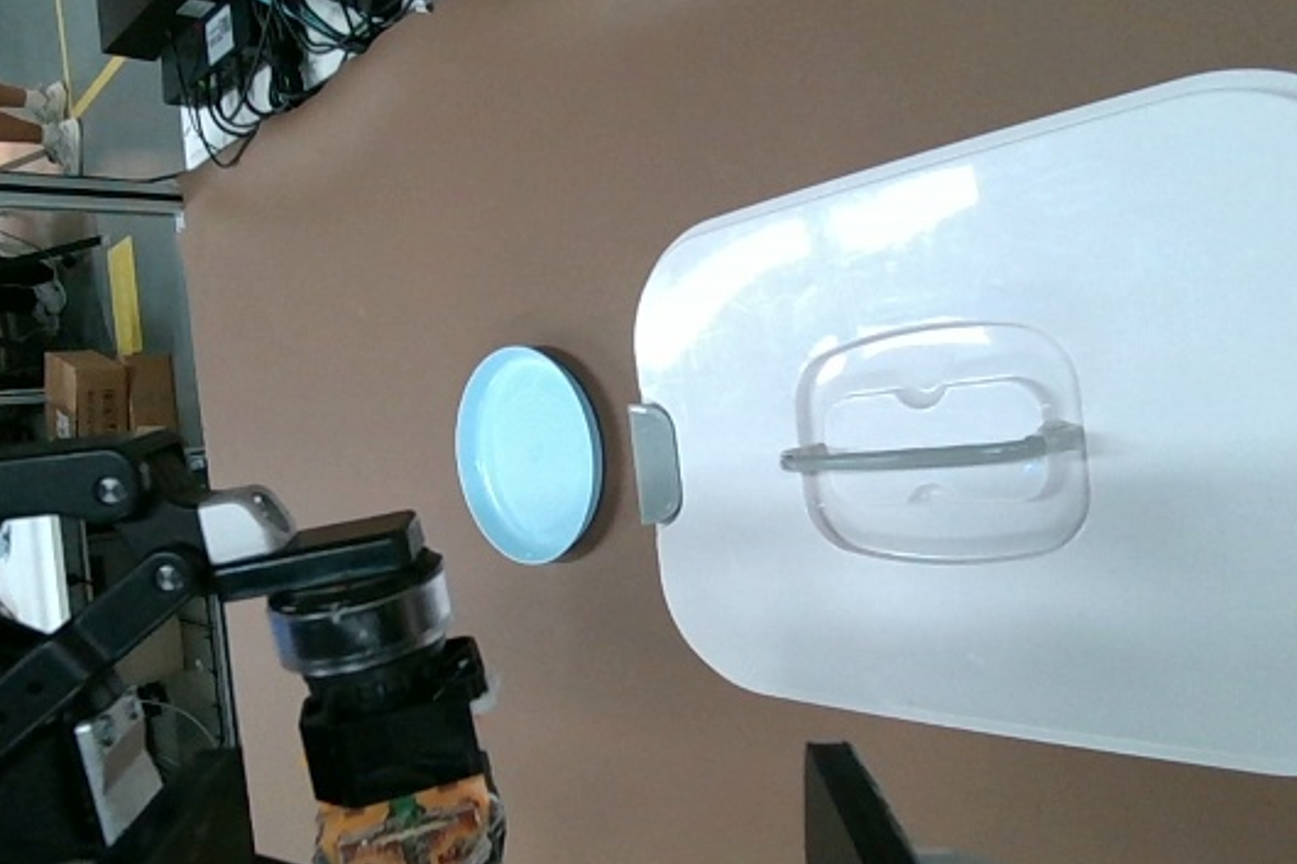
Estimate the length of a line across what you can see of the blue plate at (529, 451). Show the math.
Physical size ≈ 18.5 cm
Opposite edges: (528, 348), (528, 564)
Apparent size = 564 - 348 = 216 px
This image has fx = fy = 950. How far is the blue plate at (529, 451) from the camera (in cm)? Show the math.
Depth = focal length * physical size / apparent size = 950 * 18.5 / 216 = 81.4 cm
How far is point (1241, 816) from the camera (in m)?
0.454
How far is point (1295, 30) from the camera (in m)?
0.414
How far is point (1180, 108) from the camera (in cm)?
31.5
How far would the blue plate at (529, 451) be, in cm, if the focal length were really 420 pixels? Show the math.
Depth = focal length * physical size / apparent size = 420 * 18.5 / 216 = 36.0 cm
